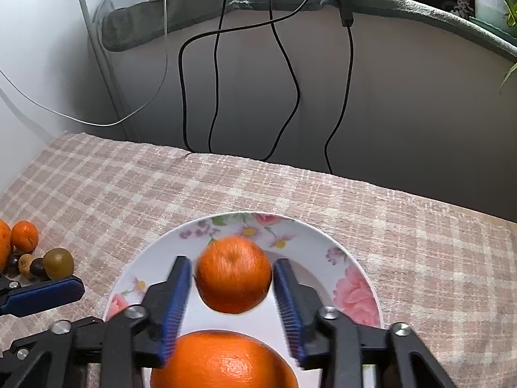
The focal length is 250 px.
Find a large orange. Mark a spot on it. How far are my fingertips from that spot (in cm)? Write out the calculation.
Where the fingertips would meet: pixel (231, 270), depth ≈ 12.9 cm
Large orange: pixel (233, 271), depth ≈ 10.9 cm
Ahead = object depth − fingertip depth = 10.9 − 12.9 = -2.0 cm
Right of the fingertips ≈ 0.0 cm
Down from the fingertips ≈ -0.5 cm
Total distance = √(ahead² + right² + down²) = √((-2.0)² + 0.0² + (-0.5)²) = 2.1 cm
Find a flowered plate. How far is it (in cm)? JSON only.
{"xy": [322, 264], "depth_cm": 16.3}
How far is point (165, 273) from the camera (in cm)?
17.9
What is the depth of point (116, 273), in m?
0.207
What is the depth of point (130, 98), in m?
0.499
